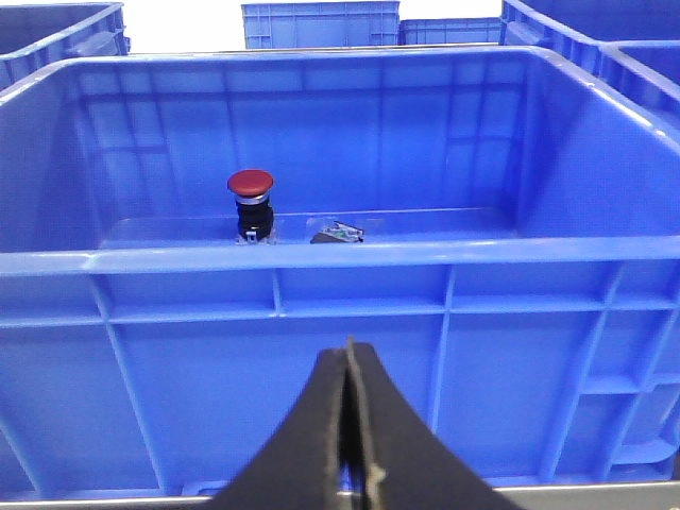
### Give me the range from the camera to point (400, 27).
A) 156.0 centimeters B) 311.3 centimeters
A

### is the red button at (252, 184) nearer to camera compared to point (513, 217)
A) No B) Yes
B

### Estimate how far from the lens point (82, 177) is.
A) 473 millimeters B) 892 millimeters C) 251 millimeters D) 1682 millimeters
A

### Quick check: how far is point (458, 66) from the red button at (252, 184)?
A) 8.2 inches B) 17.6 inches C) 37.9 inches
A

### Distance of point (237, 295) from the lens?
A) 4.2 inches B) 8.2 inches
B

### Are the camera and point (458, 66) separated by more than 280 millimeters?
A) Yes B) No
A

